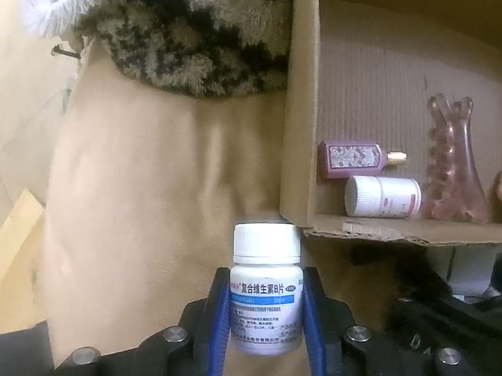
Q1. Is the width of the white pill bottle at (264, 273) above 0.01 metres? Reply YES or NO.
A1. YES

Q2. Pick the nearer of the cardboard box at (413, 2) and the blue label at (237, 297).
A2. the blue label

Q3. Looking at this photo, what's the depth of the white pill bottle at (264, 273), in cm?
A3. 9.8 centimetres

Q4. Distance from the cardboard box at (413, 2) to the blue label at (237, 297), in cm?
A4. 24.5 centimetres

